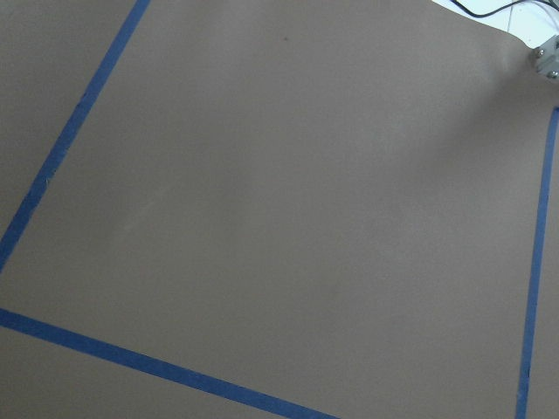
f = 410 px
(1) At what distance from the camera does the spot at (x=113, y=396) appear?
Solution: around 25.6 cm
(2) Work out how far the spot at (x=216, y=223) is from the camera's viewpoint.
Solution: around 29.9 cm
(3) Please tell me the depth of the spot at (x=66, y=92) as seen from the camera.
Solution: around 29.7 cm
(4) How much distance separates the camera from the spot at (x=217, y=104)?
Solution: around 32.3 cm
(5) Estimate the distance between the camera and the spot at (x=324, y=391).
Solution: around 28.6 cm
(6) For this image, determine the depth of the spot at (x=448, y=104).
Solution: around 37.7 cm
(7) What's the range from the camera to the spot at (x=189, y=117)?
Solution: around 31.5 cm
